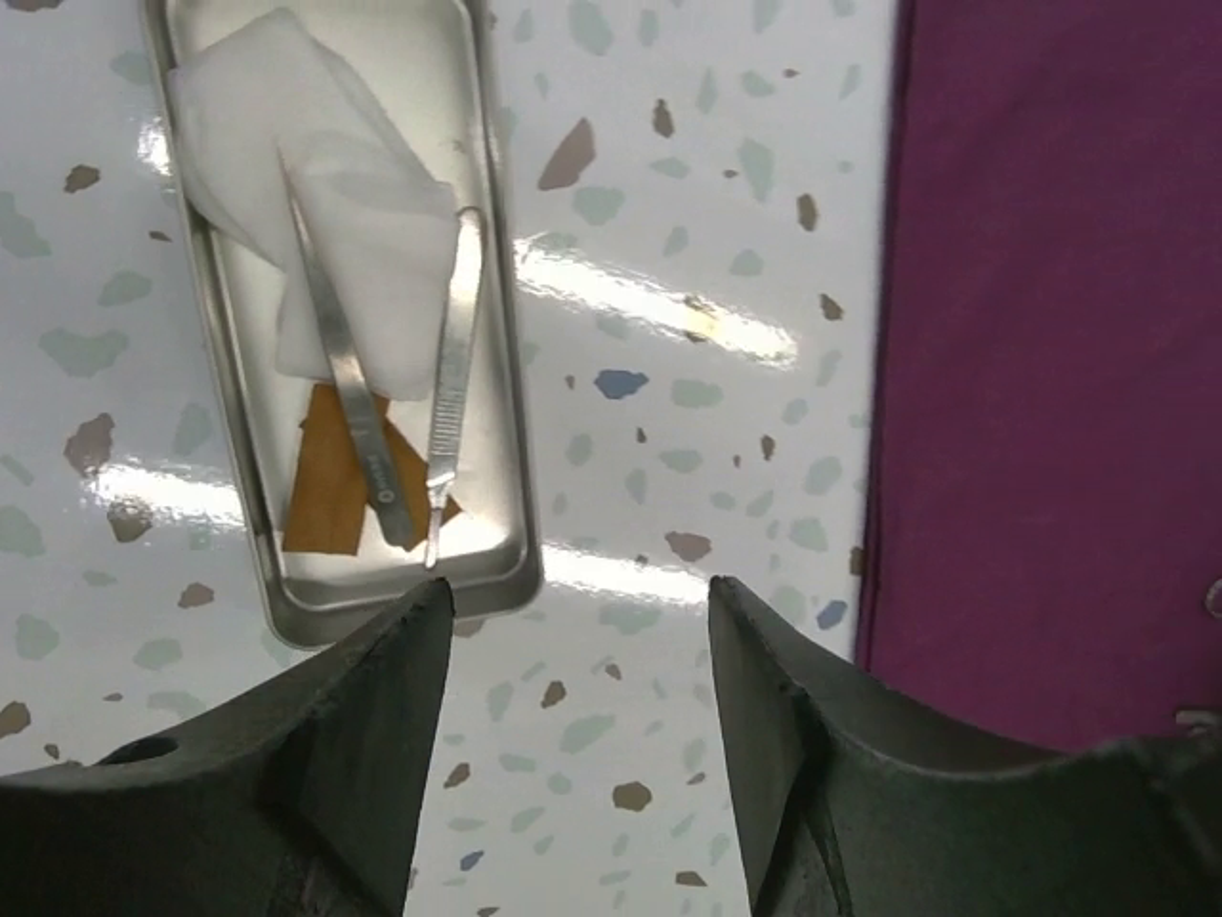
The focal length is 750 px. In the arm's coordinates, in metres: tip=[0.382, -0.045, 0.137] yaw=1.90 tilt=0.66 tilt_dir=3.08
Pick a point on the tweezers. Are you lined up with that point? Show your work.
Tweezers: pixel (358, 405)
Spot straight below the gripper: (496, 453)
Offset right in the image ≈ -0.045 m
Offset up in the image ≈ 0.021 m
Image right, in the arm's axes = (cos(yaw), sin(yaw)) = (cos(1.90), sin(1.90)) = (-0.323, 0.946)
Image up, in the arm's axes = (-sin(yaw), cos(yaw)) = (-0.946, -0.323)
Move = offset right × image right + offset up × image up = -0.045 × (-0.323, 0.946) + 0.021 × (-0.946, -0.323) = (-0.005, -0.049) m
New position = tip + move = (0.382, -0.045) + (-0.005, -0.049) = (0.377, -0.094) m
Distance to move = √((-0.005)² + (-0.049)²) = 0.049 m
Lined up (within 0.02 m)? 0.049 ≥ 0.02, so no
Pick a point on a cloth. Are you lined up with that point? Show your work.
Cloth: pixel (264, 96)
Spot straight below the gripper: (496, 453)
Offset right in the image ≈ -0.063 m
Offset up in the image ≈ 0.109 m
Image right, in the arm's axes = (cos(yaw), sin(yaw)) = (cos(1.90), sin(1.90)) = (-0.323, 0.946)
Image up, in the arm's axes = (-sin(yaw), cos(yaw)) = (-0.946, -0.323)
Move = offset right × image right + offset up × image up = -0.063 × (-0.323, 0.946) + 0.109 × (-0.946, -0.323) = (-0.083, -0.095) m
New position = tip + move = (0.382, -0.045) + (-0.083, -0.095) = (0.299, -0.140) m
Distance to move = √((-0.083)² + (-0.095)²) = 0.126 m
Lined up (within 0.02 m)? 0.126 ≥ 0.02, so no
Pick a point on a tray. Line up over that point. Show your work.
Tray: pixel (417, 52)
Spot straight below the gripper: (496, 453)
Offset right in the image ≈ -0.020 m
Offset up in the image ≈ 0.128 m
Image right, in the arm's axes = (cos(yaw), sin(yaw)) = (cos(1.90), sin(1.90)) = (-0.323, 0.946)
Image up, in the arm's axes = (-sin(yaw), cos(yaw)) = (-0.946, -0.323)
Move = offset right × image right + offset up × image up = -0.020 × (-0.323, 0.946) + 0.128 × (-0.946, -0.323) = (-0.115, -0.060) m
New position = tip + move = (0.382, -0.045) + (-0.115, -0.060) = (0.267, -0.105) m
Distance to move = √((-0.115)² + (-0.060)²) = 0.130 m
Already lined up (within 0.02 m)? 0.130 ≥ 0.02, so no
